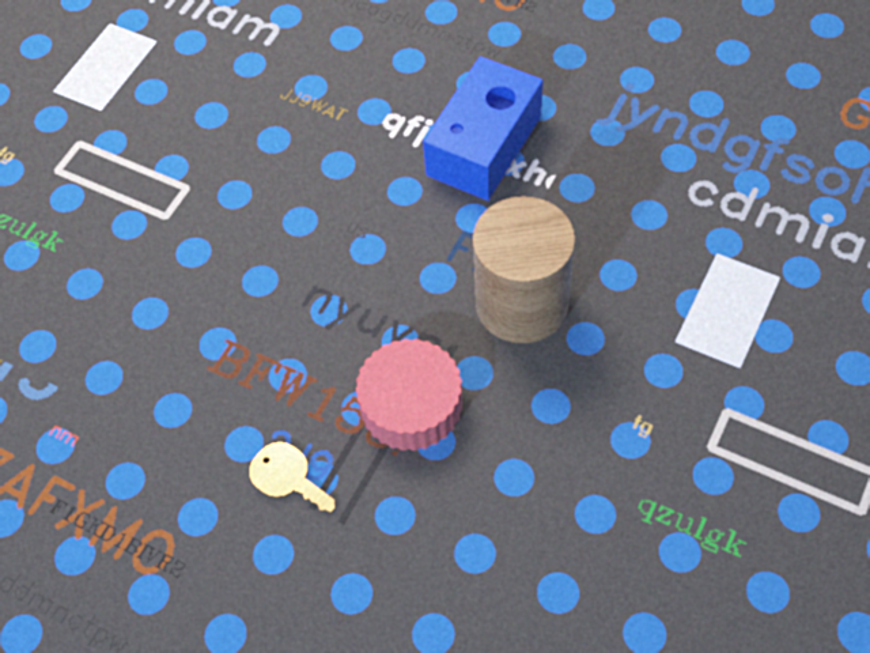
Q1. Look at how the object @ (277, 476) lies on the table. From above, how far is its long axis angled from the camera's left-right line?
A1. 38 deg

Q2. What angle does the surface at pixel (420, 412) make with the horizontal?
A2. 0 deg

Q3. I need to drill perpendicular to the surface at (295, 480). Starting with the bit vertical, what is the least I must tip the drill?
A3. 3 deg

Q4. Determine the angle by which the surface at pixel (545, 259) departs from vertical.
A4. 90 deg

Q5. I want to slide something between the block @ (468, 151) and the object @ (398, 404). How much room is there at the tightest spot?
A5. 10.3 cm

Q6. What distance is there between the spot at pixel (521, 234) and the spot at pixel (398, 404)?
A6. 10.0 cm

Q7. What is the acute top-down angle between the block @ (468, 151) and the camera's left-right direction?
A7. 62 deg

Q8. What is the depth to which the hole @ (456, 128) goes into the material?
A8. 0.3 cm

